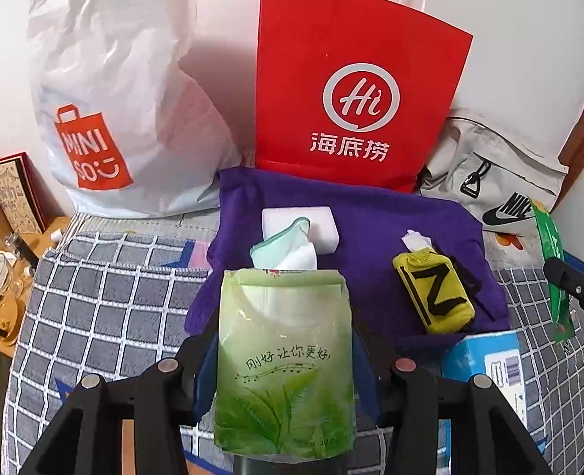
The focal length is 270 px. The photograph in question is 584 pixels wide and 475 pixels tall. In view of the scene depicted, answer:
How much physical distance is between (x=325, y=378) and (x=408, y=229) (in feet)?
1.019

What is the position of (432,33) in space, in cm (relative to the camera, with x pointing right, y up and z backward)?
(14.5, 20.9, -19.1)

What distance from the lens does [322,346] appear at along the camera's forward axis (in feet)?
0.297

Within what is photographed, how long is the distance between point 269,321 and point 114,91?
211mm

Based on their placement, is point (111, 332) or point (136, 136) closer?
point (136, 136)

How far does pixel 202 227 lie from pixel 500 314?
38.2cm

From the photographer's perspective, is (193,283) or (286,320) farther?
(193,283)

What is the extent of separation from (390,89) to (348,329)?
0.258 metres

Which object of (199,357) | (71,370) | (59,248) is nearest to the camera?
(199,357)

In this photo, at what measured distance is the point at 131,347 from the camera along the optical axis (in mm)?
218

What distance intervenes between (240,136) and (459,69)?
0.288 metres

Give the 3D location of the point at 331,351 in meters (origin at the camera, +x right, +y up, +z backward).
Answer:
(0.014, -0.040, -0.090)

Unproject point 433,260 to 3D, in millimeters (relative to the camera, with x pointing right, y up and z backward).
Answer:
(164, -25, -284)

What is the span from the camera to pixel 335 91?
0.833 ft

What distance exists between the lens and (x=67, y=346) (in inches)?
7.72

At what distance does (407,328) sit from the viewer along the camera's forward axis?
262 millimetres

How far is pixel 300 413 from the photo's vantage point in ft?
0.264

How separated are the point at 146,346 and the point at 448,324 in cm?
30.6

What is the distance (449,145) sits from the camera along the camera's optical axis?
1.092 feet

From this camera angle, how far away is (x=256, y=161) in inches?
13.25

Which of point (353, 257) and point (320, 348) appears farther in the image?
point (353, 257)

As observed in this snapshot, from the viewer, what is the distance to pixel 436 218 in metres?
0.357

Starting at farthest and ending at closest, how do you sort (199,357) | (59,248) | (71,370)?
(59,248) > (71,370) > (199,357)
